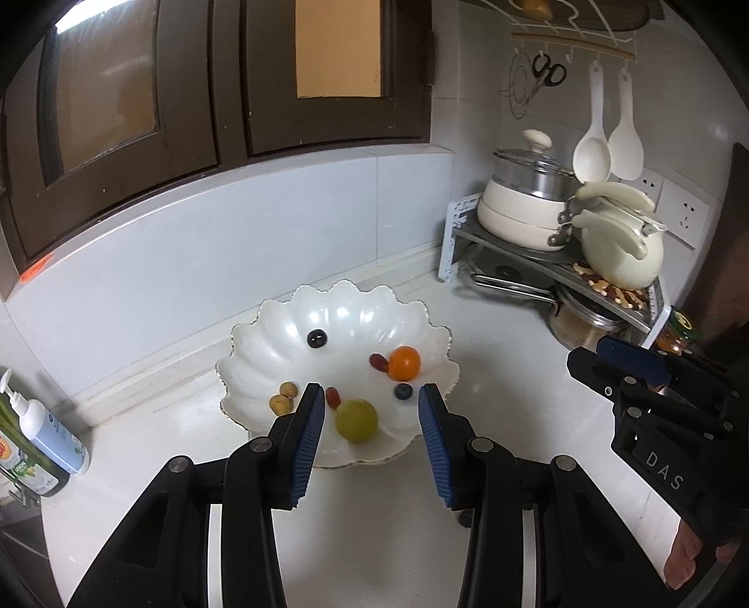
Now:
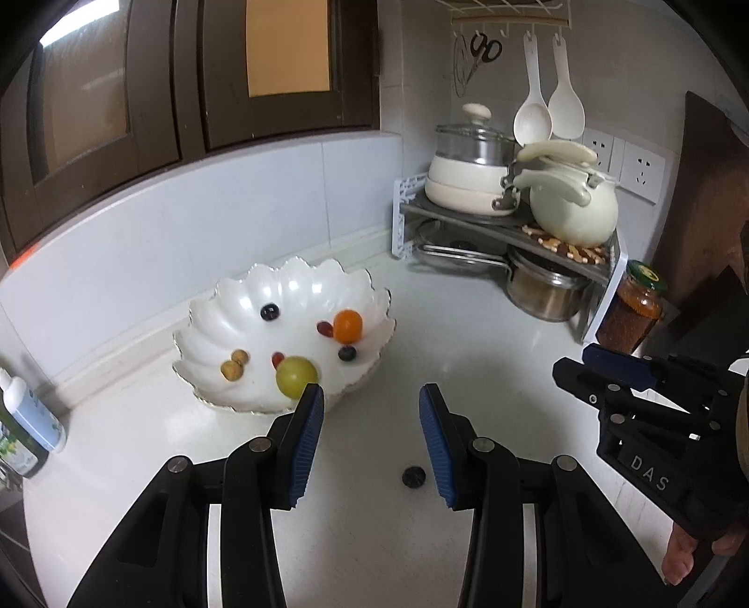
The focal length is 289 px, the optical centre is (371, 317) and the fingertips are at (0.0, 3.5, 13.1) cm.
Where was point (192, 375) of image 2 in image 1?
[241, 413]
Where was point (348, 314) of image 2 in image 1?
[407, 352]
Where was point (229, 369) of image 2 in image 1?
[279, 405]
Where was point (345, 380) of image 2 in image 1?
[405, 422]
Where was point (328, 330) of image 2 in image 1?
[382, 364]
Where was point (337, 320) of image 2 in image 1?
[395, 356]
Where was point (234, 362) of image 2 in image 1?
[284, 396]
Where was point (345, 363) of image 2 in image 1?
[402, 402]
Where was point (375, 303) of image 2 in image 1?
[433, 340]
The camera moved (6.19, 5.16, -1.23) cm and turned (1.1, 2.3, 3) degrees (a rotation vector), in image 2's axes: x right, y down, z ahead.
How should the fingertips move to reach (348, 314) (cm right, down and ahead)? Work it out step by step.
Same point in image 1: (407, 352)
Lens distortion: small
With the camera's turn undone = (407, 352) rotated by (-1.1, -2.3, -3) degrees = (397, 356)
Shift in x = 397 − 348 = 49 px
Pixels from centre = 397 − 371 = 26 px
Depth = (focal length × move right − pixels from centre × move ahead) / shift = (289 × 6.19 − 26 × (-1.23)) / 49 = (1788.91 − (-31.98)) / 49 = 1820.89 / 49 = 37.2 cm
Right of the camera = (x − centre x) × depth / focal length = (348 − 371) × 37.2 / 289 = -3.0 cm
Down from the camera = (y − centre y) × depth / focal length = (314 − 317) × 37.2 / 289 = -0.4 cm
Offset = (right, down, depth) − fingertips = (-3.0, -0.4, 37.2) − (0.0, 3.5, 13.1) = (-3.0, -3.9, 24.1) cm
Would the fingertips close on that exact spot? no
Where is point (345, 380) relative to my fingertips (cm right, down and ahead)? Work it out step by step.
Same point in image 1: (405, 422)
Lens distortion: small
With the camera's turn undone = (405, 422) rotated by (-1.1, -2.3, -3) degrees = (399, 426)
Shift in x = 399 − 345 = 54 px
Pixels from centre = 399 − 371 = 28 px
Depth = (focal length × move right − pixels from centre × move ahead) / shift = (289 × 6.19 − 28 × (-1.23)) / 54 = (1788.91 − (-34.44)) / 54 = 1823.35 / 54 = 33.8 cm
Right of the camera ≈ -3.1 cm
Down from the camera ≈ 7.5 cm
Offset = (right, down, depth) − fingertips = (-3.1, 7.5, 33.8) − (0.0, 3.5, 13.1) = (-3.1, 4.0, 20.7) cm
Would the fingertips close on that exact spot? no
